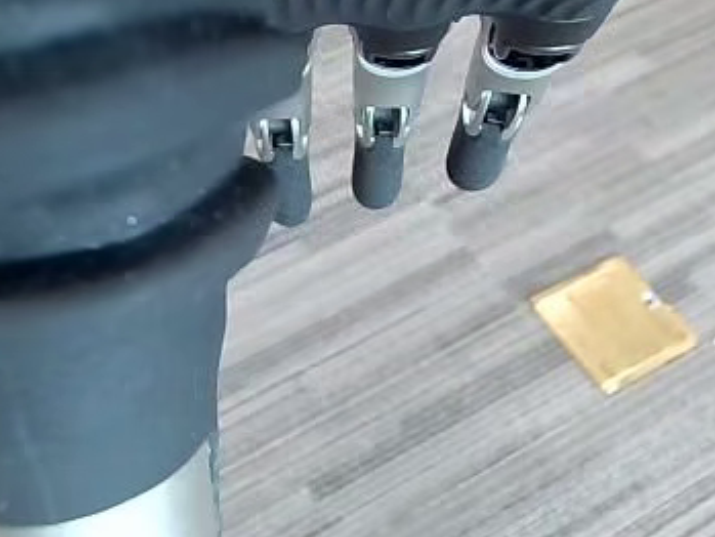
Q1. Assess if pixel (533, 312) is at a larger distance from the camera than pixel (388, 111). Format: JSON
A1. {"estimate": true}

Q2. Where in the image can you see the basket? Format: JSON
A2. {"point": null}

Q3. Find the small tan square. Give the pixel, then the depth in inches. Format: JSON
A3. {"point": [613, 322], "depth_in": 25.0}

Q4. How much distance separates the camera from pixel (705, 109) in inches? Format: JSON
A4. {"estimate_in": 30.4}

